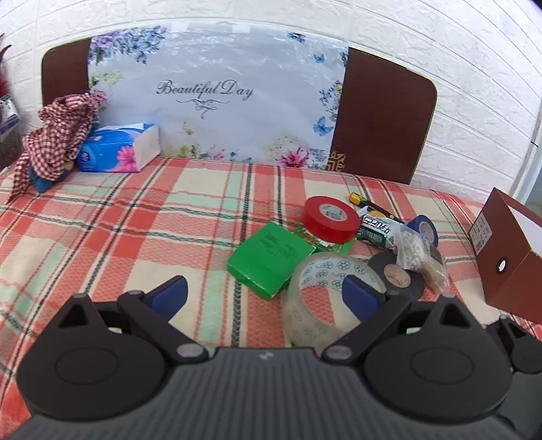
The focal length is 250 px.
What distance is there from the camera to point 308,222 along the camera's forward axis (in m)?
0.291

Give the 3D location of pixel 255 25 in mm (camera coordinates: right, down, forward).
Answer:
(-14, -329, 338)

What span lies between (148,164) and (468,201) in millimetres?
720

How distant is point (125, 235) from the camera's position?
0.265m

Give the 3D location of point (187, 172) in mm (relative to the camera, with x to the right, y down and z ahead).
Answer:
(-126, -75, 393)

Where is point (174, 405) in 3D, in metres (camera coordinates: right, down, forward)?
(-0.019, 0.040, 0.040)

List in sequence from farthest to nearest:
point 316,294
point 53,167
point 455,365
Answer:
point 53,167 > point 316,294 > point 455,365

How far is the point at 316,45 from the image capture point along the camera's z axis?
34.7 centimetres

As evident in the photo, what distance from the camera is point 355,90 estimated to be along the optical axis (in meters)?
0.392

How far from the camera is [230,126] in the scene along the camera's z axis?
43.1 cm

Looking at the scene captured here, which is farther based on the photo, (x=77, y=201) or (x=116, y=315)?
(x=77, y=201)

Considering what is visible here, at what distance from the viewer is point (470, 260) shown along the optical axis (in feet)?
1.016

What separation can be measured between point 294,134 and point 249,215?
20.2 centimetres

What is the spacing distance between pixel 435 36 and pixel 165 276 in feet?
2.051

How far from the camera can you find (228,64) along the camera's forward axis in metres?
0.365

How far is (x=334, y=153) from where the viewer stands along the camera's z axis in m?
0.465

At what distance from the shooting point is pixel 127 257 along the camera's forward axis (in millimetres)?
242

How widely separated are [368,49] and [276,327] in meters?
0.472

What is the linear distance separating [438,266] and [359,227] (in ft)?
0.390

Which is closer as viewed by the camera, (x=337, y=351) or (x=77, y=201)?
(x=337, y=351)

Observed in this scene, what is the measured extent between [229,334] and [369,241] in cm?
21.7

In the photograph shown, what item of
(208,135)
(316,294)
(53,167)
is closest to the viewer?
(316,294)

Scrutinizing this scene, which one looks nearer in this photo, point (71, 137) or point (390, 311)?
point (390, 311)
